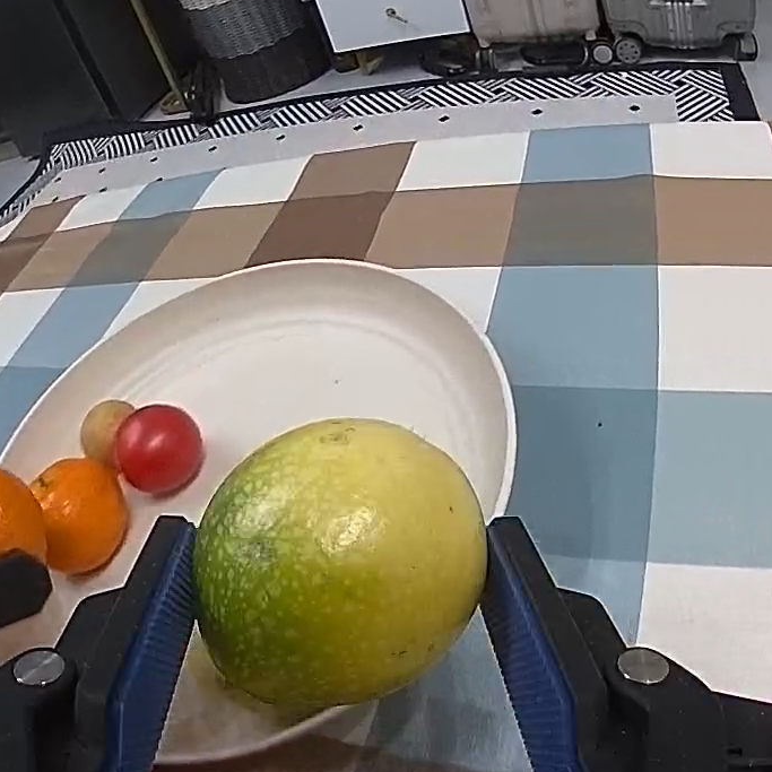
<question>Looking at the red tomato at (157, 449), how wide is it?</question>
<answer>About 3.6 centimeters.</answer>
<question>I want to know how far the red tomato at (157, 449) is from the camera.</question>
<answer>About 26.3 centimeters.</answer>
